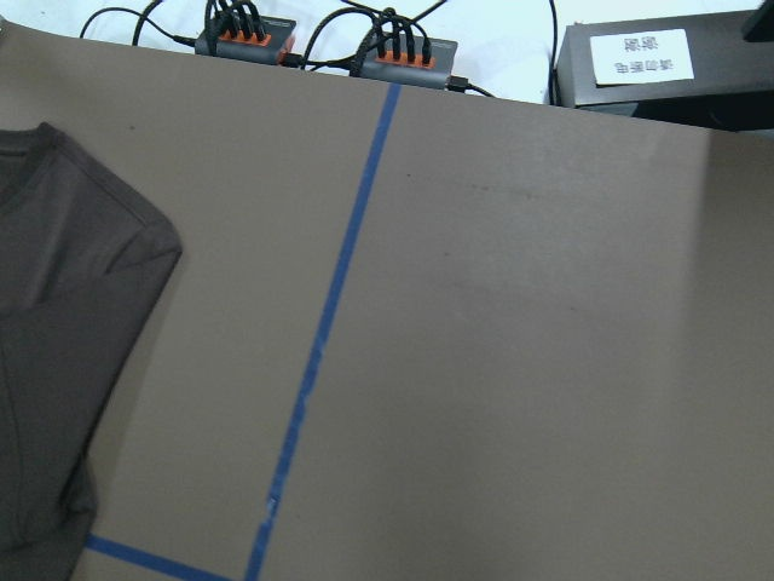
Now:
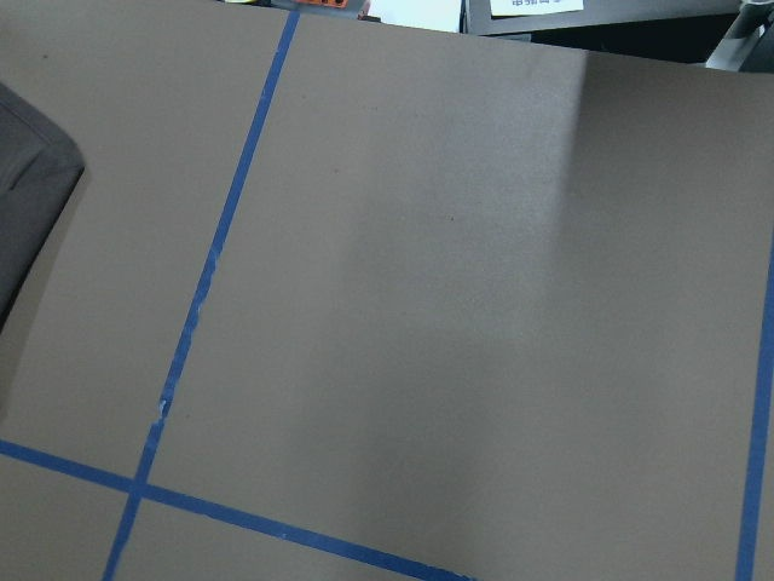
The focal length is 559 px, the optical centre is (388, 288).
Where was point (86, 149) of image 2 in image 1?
[182, 227]
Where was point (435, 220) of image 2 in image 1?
[554, 309]
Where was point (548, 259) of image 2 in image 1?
[679, 354]
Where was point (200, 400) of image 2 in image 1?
[310, 500]
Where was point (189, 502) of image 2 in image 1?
out of view
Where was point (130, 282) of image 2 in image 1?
[232, 370]
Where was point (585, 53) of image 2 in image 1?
[707, 131]
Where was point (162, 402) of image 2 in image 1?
[270, 500]
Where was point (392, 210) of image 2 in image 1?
[507, 297]
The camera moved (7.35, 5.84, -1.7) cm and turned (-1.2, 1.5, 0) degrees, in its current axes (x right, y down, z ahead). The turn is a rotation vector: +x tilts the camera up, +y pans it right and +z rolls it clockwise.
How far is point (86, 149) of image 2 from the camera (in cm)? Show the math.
Match in image 1: (182, 227)
Lens distortion: small
With the camera's turn undone = (182, 227) rotated by (1.2, -1.5, 0) degrees = (165, 214)
Disparity in x = 165 - 86 = 79 px
Pixels from centre = 165 - 388 = -223 px
Depth = (focal length × move right - pixels from centre × move ahead) / disparity = (559 × 7.35 - (-223) × (-1.7)) / 79 = (4108.65 - 379.1) / 79 = 3729.55 / 79 = 47.2 cm
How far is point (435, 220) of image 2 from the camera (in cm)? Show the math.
Match in image 1: (554, 309)
Lens distortion: small
With the camera's turn undone = (554, 309) rotated by (1.2, -1.5, 0) degrees = (538, 297)
Disparity in x = 538 - 435 = 103 px
Pixels from centre = 538 - 388 = 150 px
Depth = (focal length × move right - pixels from centre × move ahead) / disparity = (559 × 7.35 - 150 × (-1.7)) / 103 = (4108.65 - (-255)) / 103 = 4363.65 / 103 = 42.4 cm
